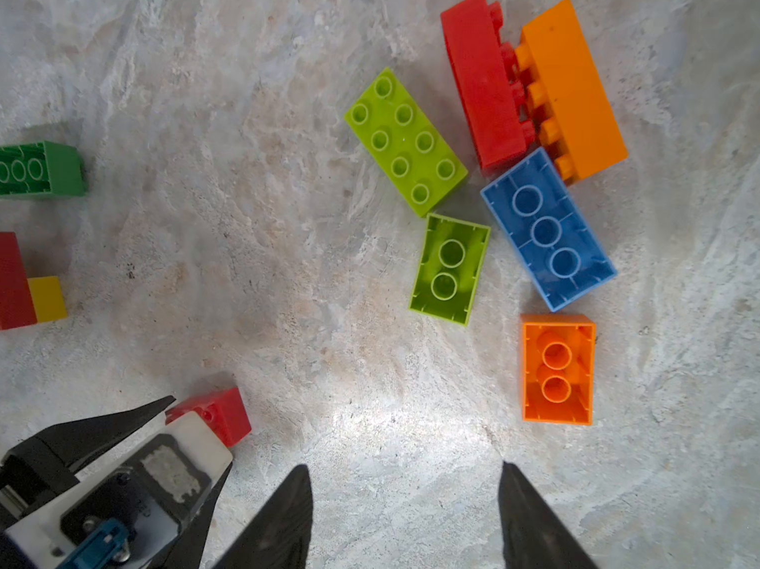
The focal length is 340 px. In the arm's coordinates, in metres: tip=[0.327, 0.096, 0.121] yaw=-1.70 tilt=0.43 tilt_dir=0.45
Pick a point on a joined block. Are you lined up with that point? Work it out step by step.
Joined block: at (456, 241)
Going straight down, the gripper lands at: (446, 358)
Gap right in the picture: about 0.006 m
Gap up in the picture: about 0.063 m
Picture right, in the arm's axes = (cos(yaw), sin(yaw)) = (cos(-1.70), sin(-1.70)) = (-0.129, -0.992)
Picture up, in the arm's axes = (-sin(yaw), cos(yaw)) = (0.992, -0.129)
Move = gap right * picture right + gap up * picture up = 0.006 * (-0.129, -0.992) + 0.063 * (0.992, -0.129) = (0.062, -0.014) m
Target = tip + move = (0.327, 0.096) + (0.062, -0.014) = (0.389, 0.082) m
Distance to move = sqrt(0.062^2 + (-0.014)^2) = 0.064 m
Lined up (within 0.02 m)? 0.064 >= 0.02, so no
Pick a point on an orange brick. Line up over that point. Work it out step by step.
Orange brick: at (566, 100)
Going straight down, the gripper lands at: (446, 358)
Gap right in the picture: about 0.050 m
Gap up in the picture: about 0.117 m
Picture right, in the arm's axes = (cos(yaw), sin(yaw)) = (cos(-1.70), sin(-1.70)) = (-0.129, -0.992)
Picture up, in the arm's axes = (-sin(yaw), cos(yaw)) = (0.992, -0.129)
Move = gap right * picture right + gap up * picture up = 0.050 * (-0.129, -0.992) + 0.117 * (0.992, -0.129) = (0.110, -0.065) m
Target = tip + move = (0.327, 0.096) + (0.110, -0.065) = (0.437, 0.031) m
Distance to move = sqrt(0.110^2 + (-0.065)^2) = 0.128 m
Lined up already (within 0.02 m)? 0.128 >= 0.02, so no
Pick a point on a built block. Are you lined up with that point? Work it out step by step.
Built block: at (402, 141)
Going straight down, the gripper lands at: (446, 358)
Gap right in the picture: about -0.021 m
Gap up in the picture: about 0.109 m
Picture right, in the arm's axes = (cos(yaw), sin(yaw)) = (cos(-1.70), sin(-1.70)) = (-0.129, -0.992)
Picture up, in the arm's axes = (-sin(yaw), cos(yaw)) = (0.992, -0.129)
Move = gap right * picture right + gap up * picture up = -0.021 * (-0.129, -0.992) + 0.109 * (0.992, -0.129) = (0.111, 0.007) m
Target = tip + move = (0.327, 0.096) + (0.111, 0.007) = (0.438, 0.103) m
Distance to move = sqrt(0.111^2 + 0.007^2) = 0.111 m
Lined up (within 0.02 m)? 0.111 >= 0.02, so no
